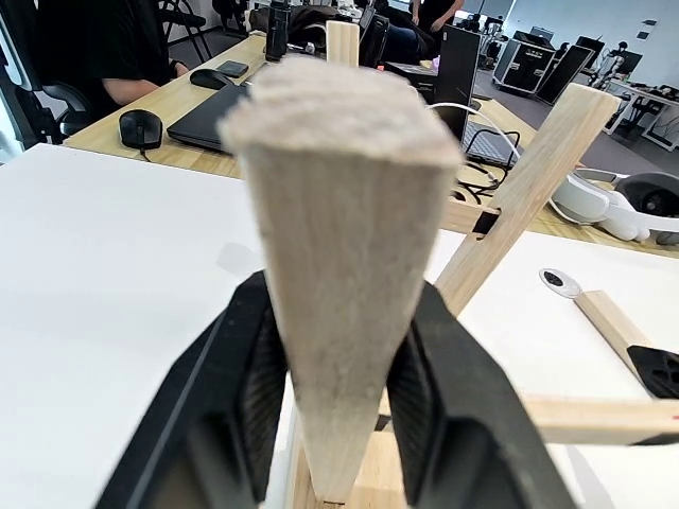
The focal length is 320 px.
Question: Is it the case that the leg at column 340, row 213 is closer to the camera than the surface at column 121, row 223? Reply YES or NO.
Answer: YES

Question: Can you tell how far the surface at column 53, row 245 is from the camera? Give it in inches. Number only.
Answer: 12

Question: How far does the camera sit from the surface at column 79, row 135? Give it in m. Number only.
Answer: 0.50

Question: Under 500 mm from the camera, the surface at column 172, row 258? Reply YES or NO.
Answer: YES

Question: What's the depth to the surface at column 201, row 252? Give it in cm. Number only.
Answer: 35

